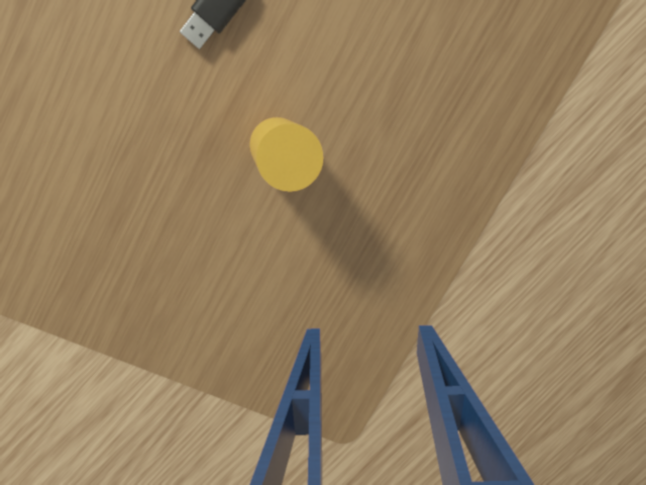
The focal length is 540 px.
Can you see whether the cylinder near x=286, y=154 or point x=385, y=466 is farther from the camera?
point x=385, y=466

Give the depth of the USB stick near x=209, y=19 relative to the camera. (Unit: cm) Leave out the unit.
26.0

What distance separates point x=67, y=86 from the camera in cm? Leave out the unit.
26.6

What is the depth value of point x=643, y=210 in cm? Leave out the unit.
34.4

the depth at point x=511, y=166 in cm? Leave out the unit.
31.9

